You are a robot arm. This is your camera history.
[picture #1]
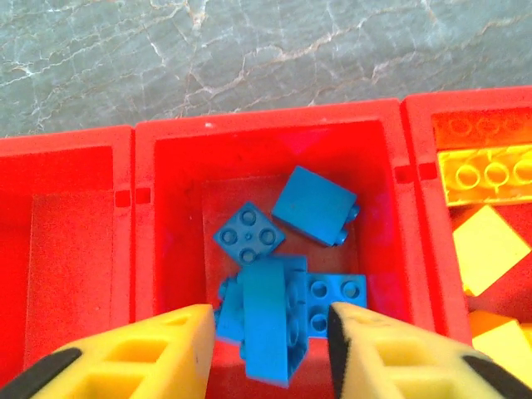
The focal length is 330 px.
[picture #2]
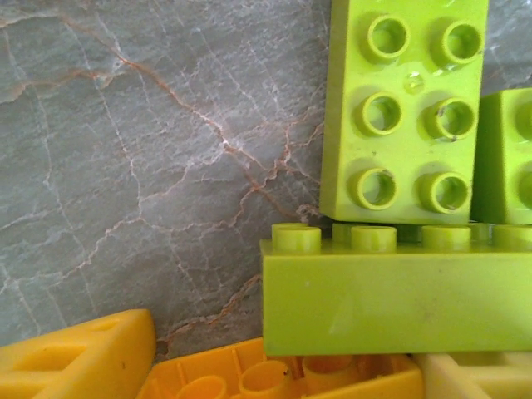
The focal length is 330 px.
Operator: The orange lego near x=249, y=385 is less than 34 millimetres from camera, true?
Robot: nope
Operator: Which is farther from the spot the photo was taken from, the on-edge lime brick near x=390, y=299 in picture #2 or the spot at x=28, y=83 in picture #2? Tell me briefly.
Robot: That's the spot at x=28, y=83 in picture #2.
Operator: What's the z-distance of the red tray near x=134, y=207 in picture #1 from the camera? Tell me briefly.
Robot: Roughly 141 millimetres from the viewpoint.
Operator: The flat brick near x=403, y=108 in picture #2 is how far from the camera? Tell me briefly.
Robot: About 70 millimetres.
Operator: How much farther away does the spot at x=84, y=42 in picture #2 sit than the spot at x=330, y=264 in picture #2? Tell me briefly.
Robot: That's about 24 millimetres.
